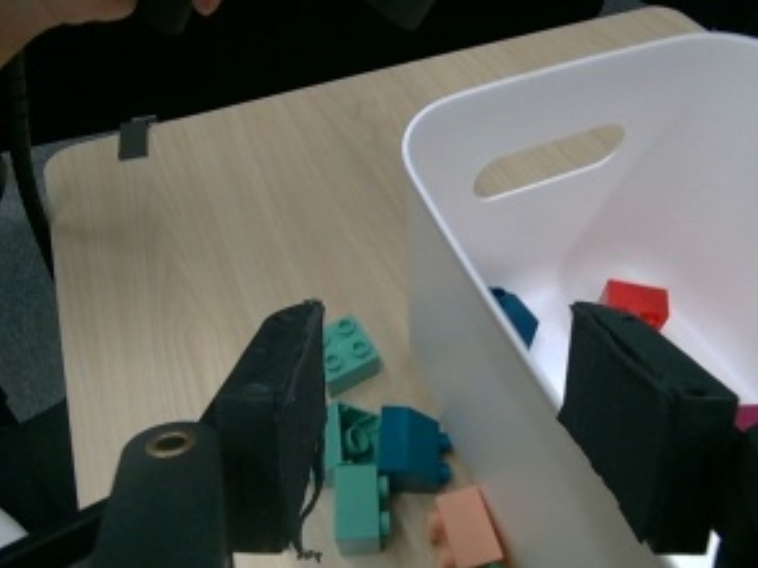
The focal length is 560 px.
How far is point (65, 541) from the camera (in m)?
0.063
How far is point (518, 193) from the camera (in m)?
0.270
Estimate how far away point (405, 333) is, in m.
0.326
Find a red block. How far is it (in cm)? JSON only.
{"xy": [638, 300], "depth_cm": 29.3}
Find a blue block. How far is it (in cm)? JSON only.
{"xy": [413, 464], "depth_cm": 25.3}
